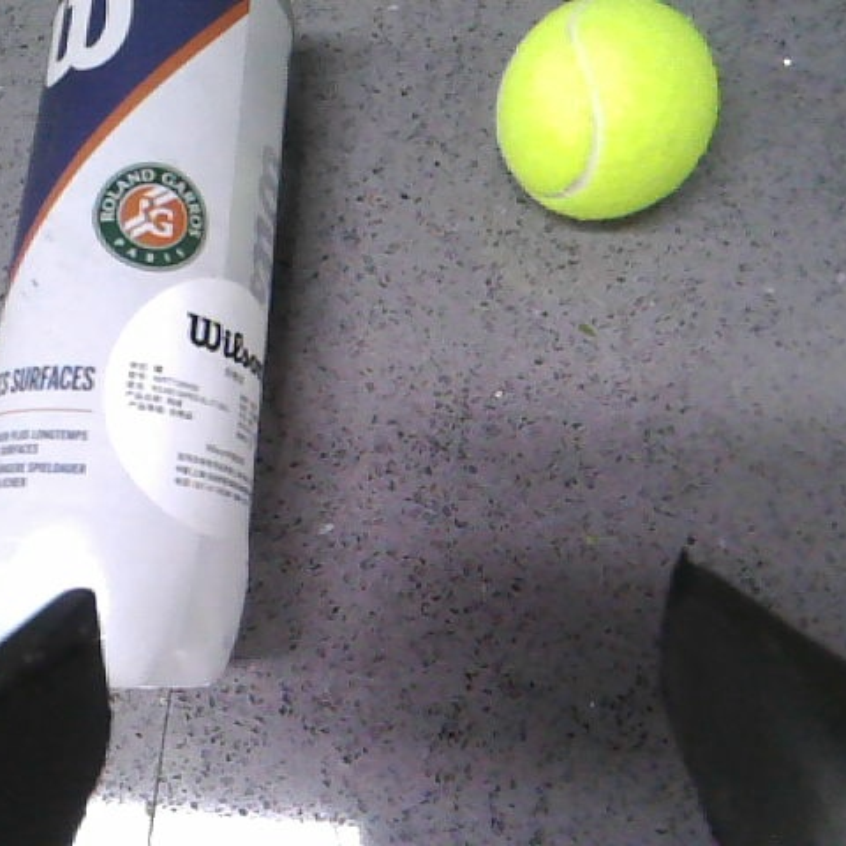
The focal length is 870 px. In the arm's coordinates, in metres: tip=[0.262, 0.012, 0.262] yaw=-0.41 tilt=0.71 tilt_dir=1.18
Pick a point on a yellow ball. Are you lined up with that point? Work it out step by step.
Yellow ball: pixel (607, 110)
Spot straight below the gripper: (397, 687)
Gap right in the picture ~ 0.065 m
Gap up in the picture ~ 0.155 m
Picture right, in the arm's axes = (cos(yaw), sin(yaw)) = (cos(-0.41), sin(-0.41)) = (0.917, -0.399)
Picture up, in the arm's axes = (-sin(yaw), cos(yaw)) = (0.399, 0.917)
Move = gap right * picture right + gap up * picture up = 0.065 * (0.917, -0.399) + 0.155 * (0.399, 0.917) = (0.121, 0.116) m
Goal = tip + move = (0.262, 0.012) + (0.121, 0.116) = (0.383, 0.128) m
Length of the move = sqrt(0.121**2 + 0.116**2) = 0.168 m
Lined up (within 0.02 m)? 0.168 >= 0.02, so no
